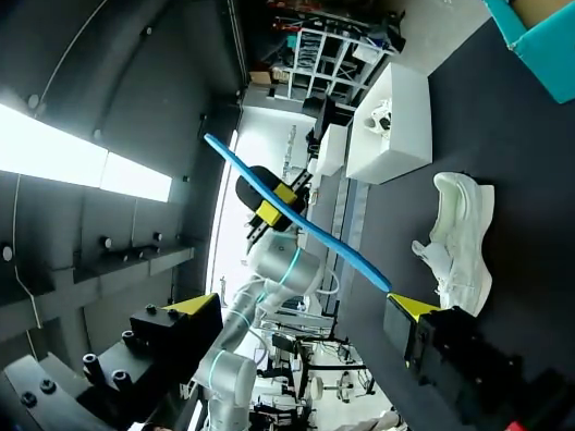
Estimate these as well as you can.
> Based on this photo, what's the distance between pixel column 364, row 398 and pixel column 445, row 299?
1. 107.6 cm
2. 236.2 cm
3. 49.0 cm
2
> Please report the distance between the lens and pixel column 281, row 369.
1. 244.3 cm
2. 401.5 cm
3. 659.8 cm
2
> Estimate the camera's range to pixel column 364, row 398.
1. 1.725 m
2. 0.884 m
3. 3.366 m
1
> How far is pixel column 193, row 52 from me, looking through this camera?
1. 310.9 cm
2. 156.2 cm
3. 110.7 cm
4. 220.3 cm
1
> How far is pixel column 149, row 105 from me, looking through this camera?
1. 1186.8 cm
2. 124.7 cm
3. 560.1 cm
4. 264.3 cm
4
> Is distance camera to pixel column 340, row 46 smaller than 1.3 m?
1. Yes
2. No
2
